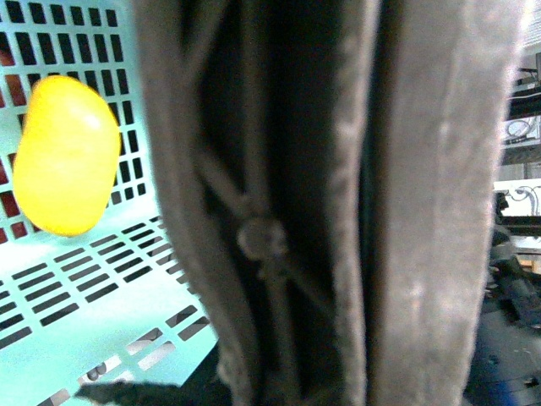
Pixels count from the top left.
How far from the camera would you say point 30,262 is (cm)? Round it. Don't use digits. Twenty-five centimetres
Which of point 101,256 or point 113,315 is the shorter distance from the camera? Point 113,315
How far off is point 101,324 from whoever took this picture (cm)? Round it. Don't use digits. Twenty-two centimetres
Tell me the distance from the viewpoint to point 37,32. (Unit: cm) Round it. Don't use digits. Twenty-three centimetres
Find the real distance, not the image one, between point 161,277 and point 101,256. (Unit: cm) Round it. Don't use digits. Five centimetres
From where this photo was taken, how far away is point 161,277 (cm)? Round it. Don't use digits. Twenty-six centimetres
